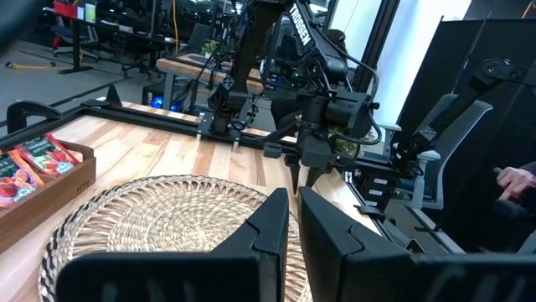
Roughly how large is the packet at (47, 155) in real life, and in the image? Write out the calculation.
Physical span: about 6.8 cm
Edge pixels: (31, 139), (64, 173)
Span in pixels = sqrt((64 - 31)^2 + (173 - 139)^2) = 47 px
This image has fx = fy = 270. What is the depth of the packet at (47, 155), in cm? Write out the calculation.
Distance from the camera = focal length * physical span / span in pixels = 270 * 6.8 / 47 = 39.1 cm
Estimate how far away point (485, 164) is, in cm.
206.9
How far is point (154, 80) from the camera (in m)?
4.40
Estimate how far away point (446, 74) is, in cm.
254.2
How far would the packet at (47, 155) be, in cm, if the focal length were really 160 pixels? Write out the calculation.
Distance from the camera = focal length * physical span / span in pixels = 160 * 6.8 / 47 = 23.1 cm
